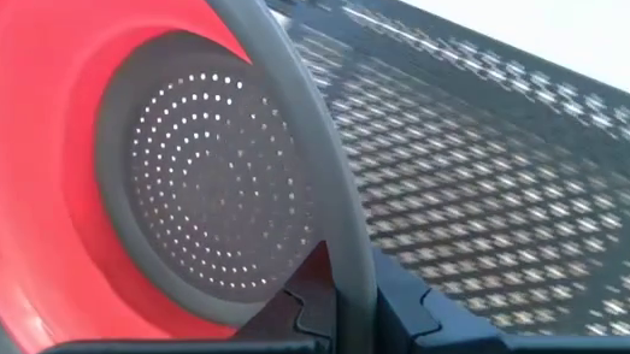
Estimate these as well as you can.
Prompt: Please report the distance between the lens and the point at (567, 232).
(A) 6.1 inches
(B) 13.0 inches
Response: B

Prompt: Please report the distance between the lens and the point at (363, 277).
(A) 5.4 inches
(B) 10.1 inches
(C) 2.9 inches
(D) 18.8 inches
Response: C

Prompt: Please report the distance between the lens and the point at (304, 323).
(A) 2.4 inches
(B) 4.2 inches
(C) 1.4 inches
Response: A

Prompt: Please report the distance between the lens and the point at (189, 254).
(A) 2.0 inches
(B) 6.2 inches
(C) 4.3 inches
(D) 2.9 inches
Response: B

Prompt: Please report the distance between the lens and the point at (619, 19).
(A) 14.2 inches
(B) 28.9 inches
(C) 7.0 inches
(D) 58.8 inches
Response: A

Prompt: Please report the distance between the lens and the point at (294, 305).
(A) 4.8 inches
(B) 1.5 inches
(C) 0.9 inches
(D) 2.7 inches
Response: D

